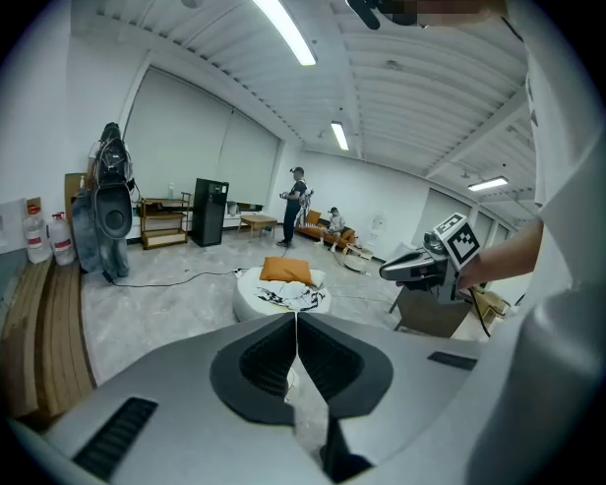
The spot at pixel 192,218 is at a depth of 2081 mm.
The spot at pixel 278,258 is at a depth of 1688 mm.
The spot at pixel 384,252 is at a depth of 4080 mm.
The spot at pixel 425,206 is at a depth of 3520 mm.
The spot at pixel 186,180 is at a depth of 1978 mm.
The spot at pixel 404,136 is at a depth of 2288 mm.
